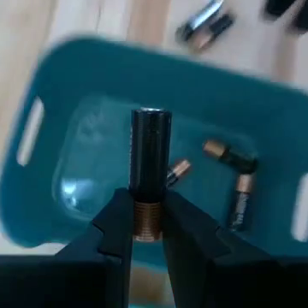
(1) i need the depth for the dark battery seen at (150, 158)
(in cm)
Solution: 9.4 cm.
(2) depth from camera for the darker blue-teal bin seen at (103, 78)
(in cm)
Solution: 23.2 cm.
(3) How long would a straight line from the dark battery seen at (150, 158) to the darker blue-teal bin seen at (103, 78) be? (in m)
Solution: 0.158 m.
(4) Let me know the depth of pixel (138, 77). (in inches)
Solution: 8.9 in.
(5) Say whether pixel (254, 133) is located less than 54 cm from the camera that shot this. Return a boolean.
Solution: True
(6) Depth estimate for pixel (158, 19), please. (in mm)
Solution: 286 mm.
